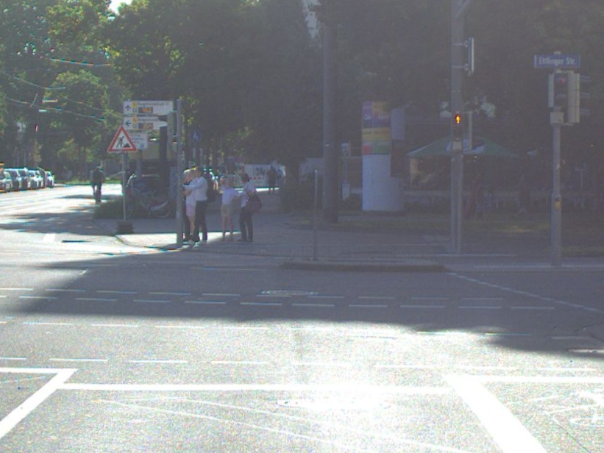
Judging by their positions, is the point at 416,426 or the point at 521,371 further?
the point at 521,371

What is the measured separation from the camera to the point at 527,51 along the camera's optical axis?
205 feet

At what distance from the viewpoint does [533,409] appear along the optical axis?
17.6 m

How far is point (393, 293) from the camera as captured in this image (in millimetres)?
33941

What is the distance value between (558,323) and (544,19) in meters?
31.9

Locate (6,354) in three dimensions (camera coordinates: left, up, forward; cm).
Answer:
(255, -110, 2178)

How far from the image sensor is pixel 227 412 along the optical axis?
1669cm

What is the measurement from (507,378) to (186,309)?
32.2 feet

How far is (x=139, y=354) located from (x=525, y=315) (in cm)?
905

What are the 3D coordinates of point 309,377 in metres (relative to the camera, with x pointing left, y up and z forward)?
(-0.06, -1.19, 19.98)

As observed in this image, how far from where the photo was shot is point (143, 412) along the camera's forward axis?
16.6 meters

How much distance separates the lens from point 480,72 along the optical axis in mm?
56149

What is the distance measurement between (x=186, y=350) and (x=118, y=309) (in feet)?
19.9

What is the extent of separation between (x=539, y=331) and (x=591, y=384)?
7.76 metres

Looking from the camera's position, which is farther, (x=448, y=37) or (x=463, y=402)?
(x=448, y=37)

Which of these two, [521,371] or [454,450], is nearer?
[454,450]

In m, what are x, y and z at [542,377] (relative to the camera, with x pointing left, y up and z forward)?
(-1.98, -1.23, 20.74)

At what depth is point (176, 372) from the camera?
20.5m

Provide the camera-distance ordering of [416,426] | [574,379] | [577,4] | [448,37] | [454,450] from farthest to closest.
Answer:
[448,37] → [577,4] → [574,379] → [416,426] → [454,450]

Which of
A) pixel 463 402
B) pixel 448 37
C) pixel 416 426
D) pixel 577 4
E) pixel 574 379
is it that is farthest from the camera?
pixel 448 37

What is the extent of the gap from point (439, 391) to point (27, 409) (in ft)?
12.3

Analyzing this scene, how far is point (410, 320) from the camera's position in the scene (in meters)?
28.6

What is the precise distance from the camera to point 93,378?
19.5 metres
